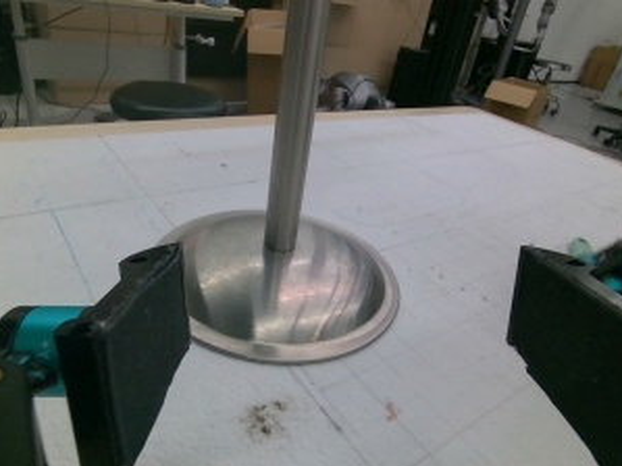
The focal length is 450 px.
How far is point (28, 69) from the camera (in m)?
1.704
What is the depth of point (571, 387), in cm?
8.2
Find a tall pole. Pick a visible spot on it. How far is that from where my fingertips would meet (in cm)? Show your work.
Where the fingertips would meet: pixel (344, 279), depth ≈ 11.4 cm
Tall pole: pixel (286, 192), depth ≈ 24.1 cm
Ahead = object depth − fingertip depth = 24.1 − 11.4 = 12.7 cm
Right of the fingertips ≈ -2.0 cm
Down from the fingertips ≈ -3.8 cm
Total distance = √(ahead² + right² + down²) = √(12.7² + (-2.0)² + (-3.8)²) = 13.4 cm
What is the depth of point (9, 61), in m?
2.168
